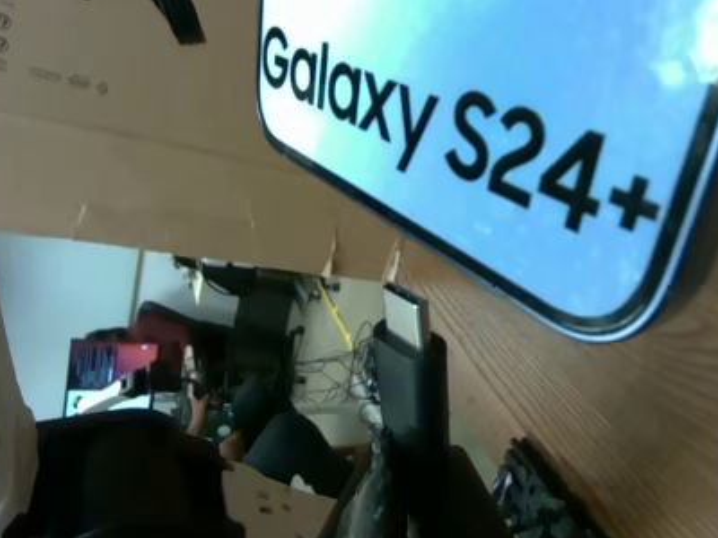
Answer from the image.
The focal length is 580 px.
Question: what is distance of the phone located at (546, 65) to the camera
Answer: 5 cm

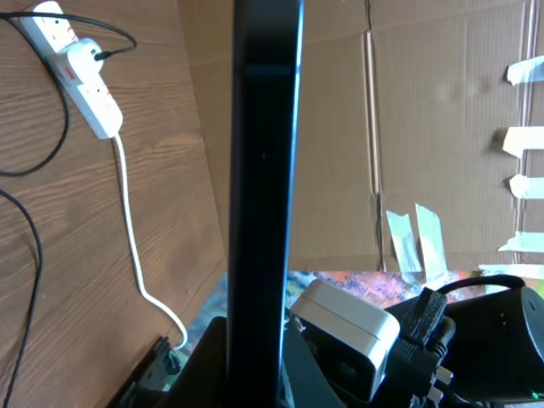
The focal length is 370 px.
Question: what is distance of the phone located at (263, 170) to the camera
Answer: 6 cm

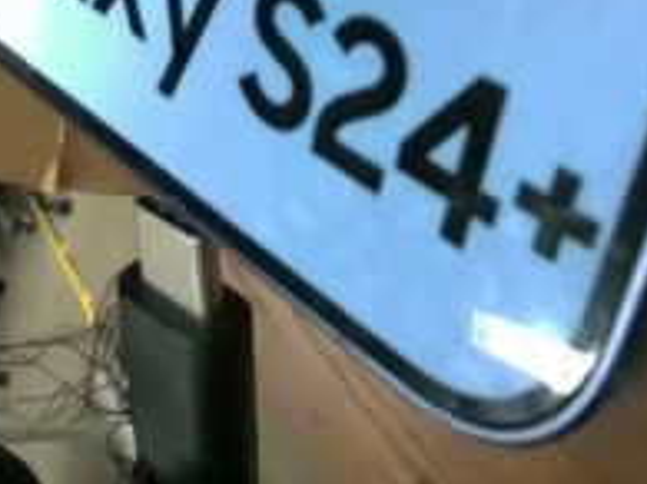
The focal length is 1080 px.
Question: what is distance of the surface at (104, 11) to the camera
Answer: 7 cm

